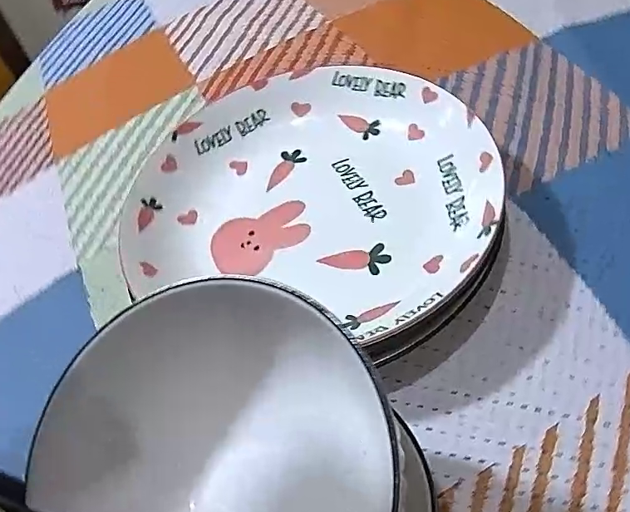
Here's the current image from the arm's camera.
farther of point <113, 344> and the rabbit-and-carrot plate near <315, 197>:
the rabbit-and-carrot plate near <315, 197>
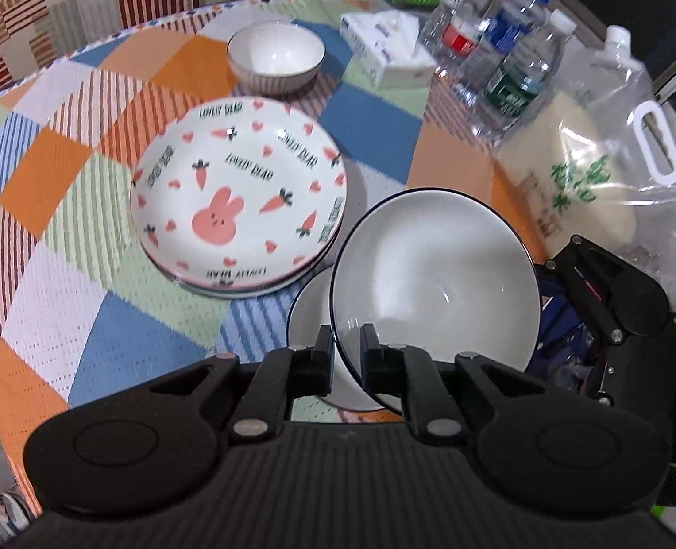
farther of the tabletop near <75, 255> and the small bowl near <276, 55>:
the small bowl
